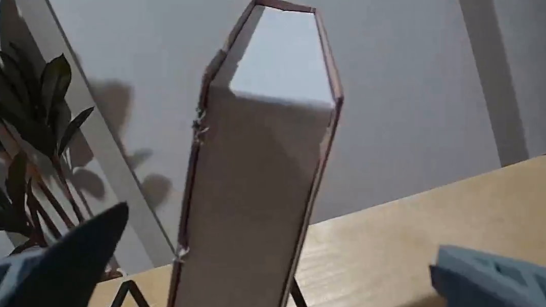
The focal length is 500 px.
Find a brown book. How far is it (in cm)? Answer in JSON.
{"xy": [269, 101], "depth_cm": 14.8}
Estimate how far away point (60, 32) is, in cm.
173.4
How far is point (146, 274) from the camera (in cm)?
61.4
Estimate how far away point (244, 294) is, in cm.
17.1
